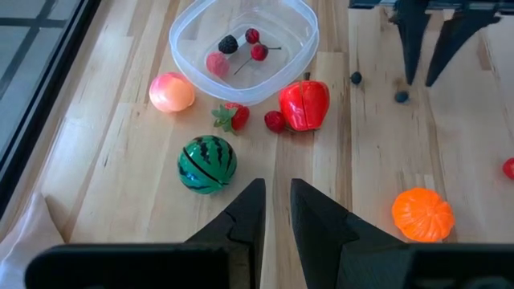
**Question:** If this picture were rotated 90 degrees clockwise, which of the striped green ball at pixel (x=207, y=164) or the peach ball at pixel (x=171, y=91) would be further left?
**Answer:** the striped green ball

**Question:** If this image were split down the middle into two tiles, which tile would hold the peach ball at pixel (x=171, y=91), right or left?
**Answer:** left

**Question:** Should someone push the strawberry at pixel (x=233, y=118) leftward, as the camera sees it, to bring it within the gripper's reach?
**Answer:** no

**Question:** Reading the image from its top edge downward, does the peach ball at pixel (x=171, y=91) come before the striped green ball at pixel (x=207, y=164)?
**Answer:** yes

